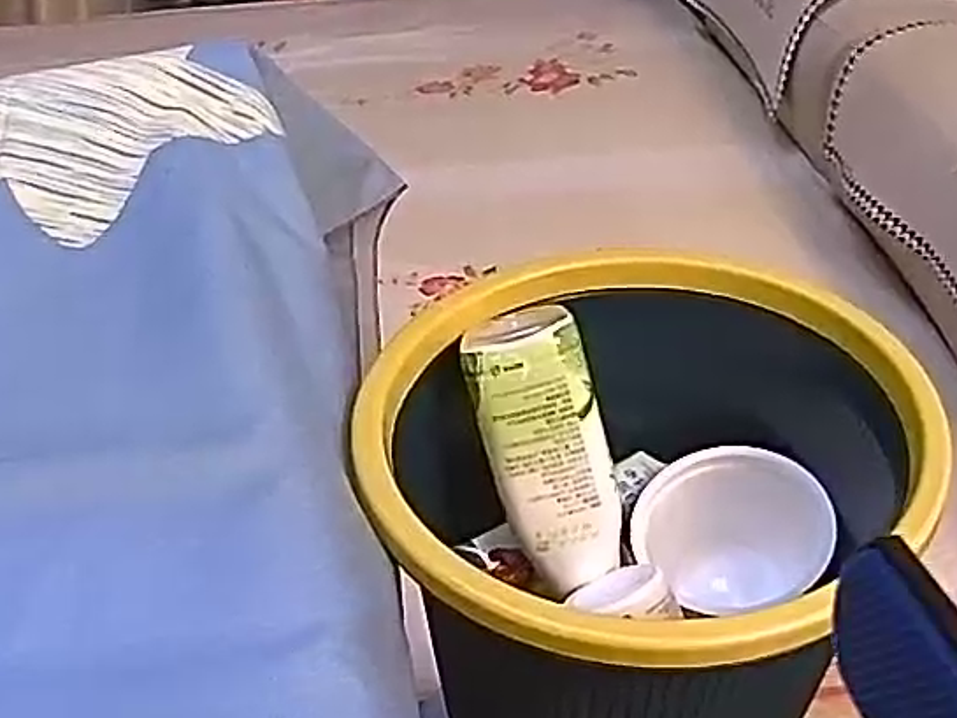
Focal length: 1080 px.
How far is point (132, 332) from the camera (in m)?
0.397
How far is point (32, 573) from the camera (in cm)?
29.3
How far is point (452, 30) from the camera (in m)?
2.237
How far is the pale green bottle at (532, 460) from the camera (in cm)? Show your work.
Real size: about 4.9 cm
Edge pixels: (492, 472), (606, 441)
Size in the image = sqrt((606 - 492)^2 + (472 - 441)^2) = 118 px
Depth = focal length * real size / size in the image = 1080 * 4.9 / 118 = 44.8 cm
